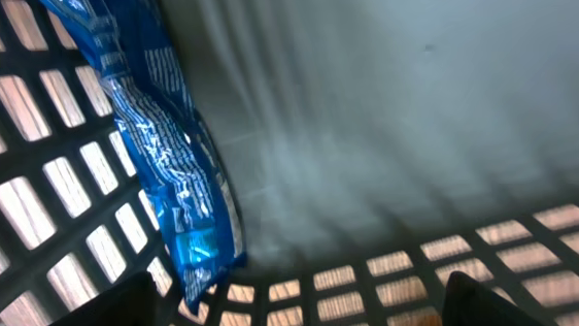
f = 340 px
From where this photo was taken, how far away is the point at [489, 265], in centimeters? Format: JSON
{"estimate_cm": 18.4}
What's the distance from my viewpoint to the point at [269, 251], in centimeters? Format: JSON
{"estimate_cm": 23.2}
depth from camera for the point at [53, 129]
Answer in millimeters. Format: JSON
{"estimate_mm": 145}
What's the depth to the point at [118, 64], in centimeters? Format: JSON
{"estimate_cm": 15.6}
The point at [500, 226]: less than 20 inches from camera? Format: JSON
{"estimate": true}
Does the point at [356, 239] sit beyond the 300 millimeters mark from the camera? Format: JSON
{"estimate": false}
